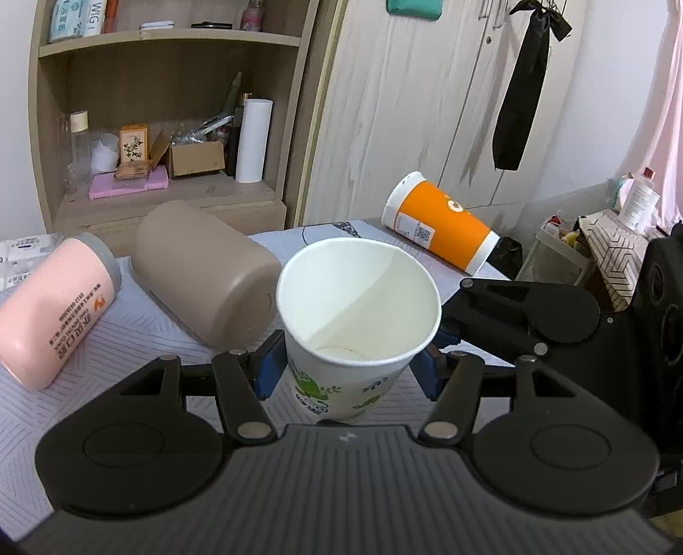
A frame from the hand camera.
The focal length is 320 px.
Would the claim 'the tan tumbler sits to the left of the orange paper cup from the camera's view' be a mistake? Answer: no
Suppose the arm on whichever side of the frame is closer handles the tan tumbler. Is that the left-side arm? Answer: yes
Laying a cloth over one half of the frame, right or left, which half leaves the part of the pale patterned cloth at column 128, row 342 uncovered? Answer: right
